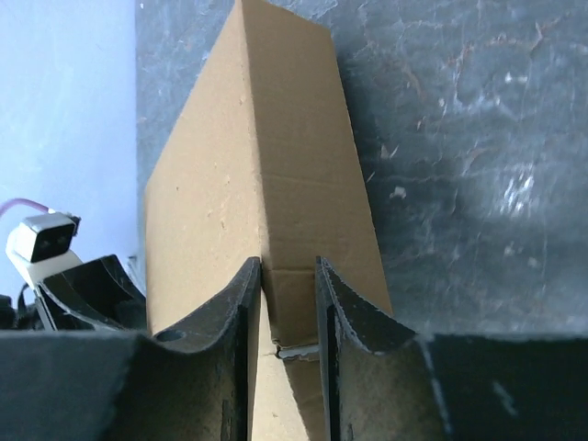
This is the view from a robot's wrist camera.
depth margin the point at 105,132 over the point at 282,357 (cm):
57.2
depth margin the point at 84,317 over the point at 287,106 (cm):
15.9
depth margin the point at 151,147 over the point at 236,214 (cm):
42.5
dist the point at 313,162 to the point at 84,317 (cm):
28.2
